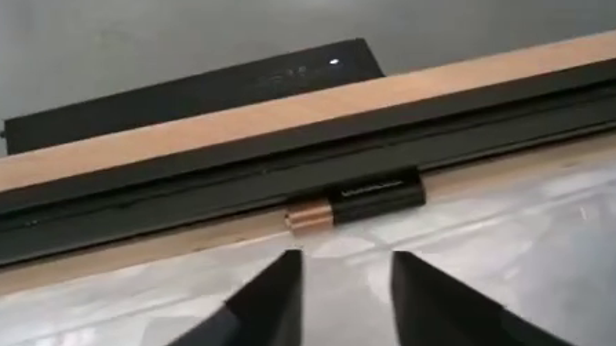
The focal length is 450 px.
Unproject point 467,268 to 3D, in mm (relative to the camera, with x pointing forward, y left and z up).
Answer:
(140, -50, -30)

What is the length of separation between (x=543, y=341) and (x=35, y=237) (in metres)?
0.125

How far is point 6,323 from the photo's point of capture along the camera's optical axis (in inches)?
4.96

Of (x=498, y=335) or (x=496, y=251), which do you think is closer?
(x=498, y=335)

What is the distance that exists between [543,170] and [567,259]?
2.9cm

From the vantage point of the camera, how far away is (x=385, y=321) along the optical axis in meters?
0.136

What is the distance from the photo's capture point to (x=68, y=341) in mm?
126

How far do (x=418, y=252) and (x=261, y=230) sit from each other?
50 mm

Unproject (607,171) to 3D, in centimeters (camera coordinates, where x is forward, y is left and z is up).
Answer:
(15.0, -9.9, 0.0)

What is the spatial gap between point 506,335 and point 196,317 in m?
0.092

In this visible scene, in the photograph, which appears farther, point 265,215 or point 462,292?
point 265,215

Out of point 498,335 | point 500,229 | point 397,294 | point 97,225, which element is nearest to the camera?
point 498,335

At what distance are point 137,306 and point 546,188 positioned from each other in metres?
0.134

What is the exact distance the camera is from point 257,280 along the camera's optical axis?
0.086 meters

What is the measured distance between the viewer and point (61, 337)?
126mm

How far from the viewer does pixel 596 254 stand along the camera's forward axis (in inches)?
5.63

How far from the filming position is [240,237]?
5.29 inches

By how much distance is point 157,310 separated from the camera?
12.8 centimetres

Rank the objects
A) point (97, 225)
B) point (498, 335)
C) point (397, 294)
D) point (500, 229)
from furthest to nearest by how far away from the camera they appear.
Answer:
point (500, 229) → point (97, 225) → point (397, 294) → point (498, 335)

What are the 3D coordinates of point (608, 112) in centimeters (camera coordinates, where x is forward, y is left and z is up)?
(14.4, -9.4, 1.9)

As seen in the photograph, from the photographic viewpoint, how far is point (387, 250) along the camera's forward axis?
14.1 centimetres

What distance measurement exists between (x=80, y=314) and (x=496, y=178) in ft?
0.444
